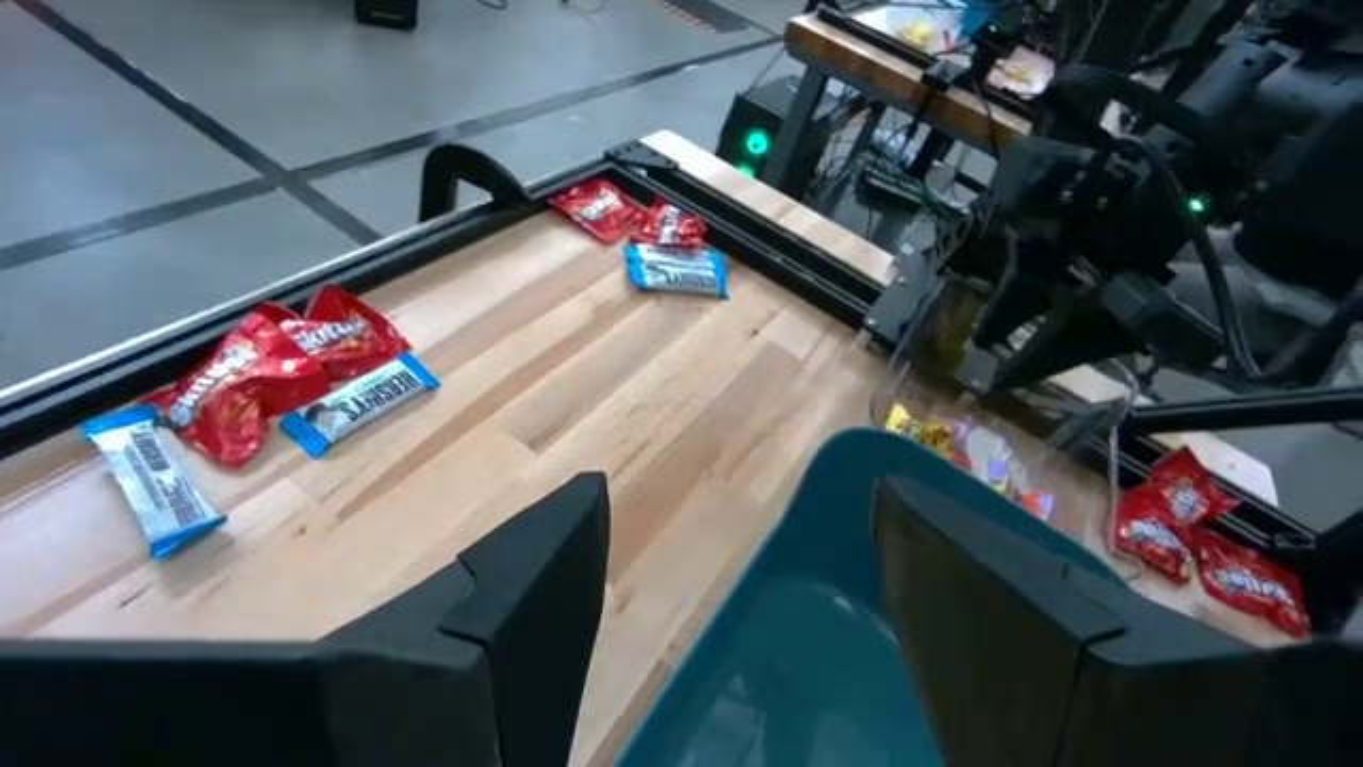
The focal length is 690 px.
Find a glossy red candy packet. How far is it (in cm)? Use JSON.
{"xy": [258, 380], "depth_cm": 39.2}
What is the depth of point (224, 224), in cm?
182.3
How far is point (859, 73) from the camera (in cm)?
158.0
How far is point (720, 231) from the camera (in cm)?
68.8
